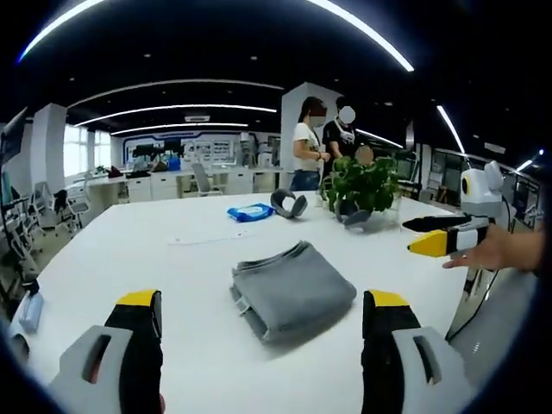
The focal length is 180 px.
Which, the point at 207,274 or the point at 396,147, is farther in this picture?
the point at 396,147

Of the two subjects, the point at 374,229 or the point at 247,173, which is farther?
the point at 247,173

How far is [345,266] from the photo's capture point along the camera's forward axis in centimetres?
41.2

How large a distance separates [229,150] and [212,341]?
5995 mm

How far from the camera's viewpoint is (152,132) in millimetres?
5078

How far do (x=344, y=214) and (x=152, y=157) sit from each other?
6135 mm

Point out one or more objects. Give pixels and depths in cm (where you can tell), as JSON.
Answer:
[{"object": "grey headset", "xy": [290, 203]}, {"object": "white table", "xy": [129, 259], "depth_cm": 37.5}, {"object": "blue wipes pack", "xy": [251, 210], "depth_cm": 76.0}, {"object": "white power strip", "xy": [200, 241], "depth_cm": 52.5}, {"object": "grey towel", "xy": [291, 288], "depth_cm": 27.7}, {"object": "potted plant", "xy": [360, 184], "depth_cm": 67.6}]

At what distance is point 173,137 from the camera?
533.0cm

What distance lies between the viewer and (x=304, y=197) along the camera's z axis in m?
0.729

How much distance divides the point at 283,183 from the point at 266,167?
506 mm

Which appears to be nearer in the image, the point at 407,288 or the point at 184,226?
the point at 407,288

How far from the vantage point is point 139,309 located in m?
0.067

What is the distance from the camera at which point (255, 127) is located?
19.166 feet

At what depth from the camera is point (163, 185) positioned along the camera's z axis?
7.910 ft

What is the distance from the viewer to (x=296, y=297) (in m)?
0.253

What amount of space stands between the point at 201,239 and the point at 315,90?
3.839 m

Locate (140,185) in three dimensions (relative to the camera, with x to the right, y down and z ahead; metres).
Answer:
(-1.922, -0.370, 2.237)

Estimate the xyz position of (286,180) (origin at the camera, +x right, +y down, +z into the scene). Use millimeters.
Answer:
(375, -596, 3727)
